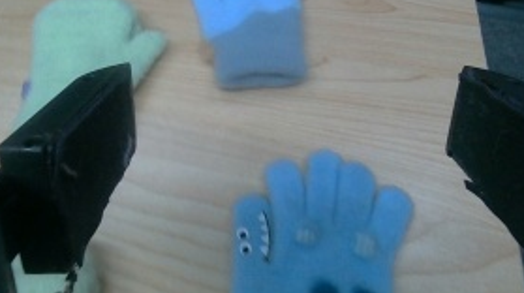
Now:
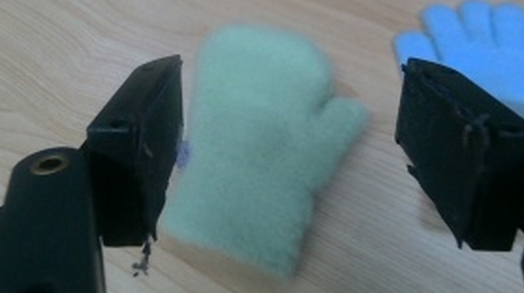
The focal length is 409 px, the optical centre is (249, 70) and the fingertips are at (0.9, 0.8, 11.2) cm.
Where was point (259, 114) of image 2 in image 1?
[81, 49]
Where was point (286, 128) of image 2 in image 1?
[102, 53]
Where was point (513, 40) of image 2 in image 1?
out of view
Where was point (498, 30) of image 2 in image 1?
out of view
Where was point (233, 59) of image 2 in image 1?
[61, 17]
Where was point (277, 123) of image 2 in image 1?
[95, 51]
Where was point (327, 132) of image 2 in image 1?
[135, 52]
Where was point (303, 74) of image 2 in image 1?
[113, 17]
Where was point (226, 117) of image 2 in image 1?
[57, 56]
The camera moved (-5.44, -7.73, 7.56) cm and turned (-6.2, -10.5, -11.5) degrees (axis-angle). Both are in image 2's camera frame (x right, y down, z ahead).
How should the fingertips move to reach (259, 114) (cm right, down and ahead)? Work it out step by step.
In image 1: (81, 49)
Lens distortion: small
Without the rotation = (81, 49) rotated by (6.2, 10.5, 11.5) degrees = (173, -18)
Parallax in y = -18 - 114 = -132 px
Pixels from centre = -18 - 70 = -88 px
Depth = (focal length * move down - pixels from centre * move ahead) / parallax = (409 * (-7.73) - (-88) * 7.56) / (-132) = (-3161.57 - (-665.28)) / (-132) = -2496.29 / (-132) = 18.9 cm
Right of the camera = (x - centre x) * depth / focal length = (259 - 249) * 18.9 / 409 = 0.5 cm
Down from the camera = (y - centre y) * depth / focal length = (114 - 70) * 18.9 / 409 = 2.0 cm
Offset = (right, down, depth) - fingertips = (0.5, 2.0, 18.9) - (0.9, 0.8, 11.2) = (-0.4, 1.2, 7.7) cm
Between the fingers? no
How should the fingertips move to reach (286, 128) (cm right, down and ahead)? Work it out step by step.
In image 1: (102, 53)
Lens distortion: small
Without the rotation = (102, 53) rotated by (6.2, 10.5, 11.5) degrees = (191, -11)
Parallax in y = -11 - 128 = -139 px
Pixels from centre = -11 - 70 = -81 px
Depth = (focal length * move down - pixels from centre * move ahead) / parallax = (409 * (-7.73) - (-81) * 7.56) / (-139) = (-3161.57 - (-612.36)) / (-139) = -2549.21 / (-139) = 18.3 cm
Right of the camera = (x - centre x) * depth / focal length = (286 - 249) * 18.3 / 409 = 1.7 cm
Down from the camera = (y - centre y) * depth / focal length = (128 - 70) * 18.3 / 409 = 2.6 cm
Offset = (right, down, depth) - fingertips = (1.7, 2.6, 18.3) - (0.9, 0.8, 11.2) = (0.8, 1.8, 7.1) cm
Between the fingers? no
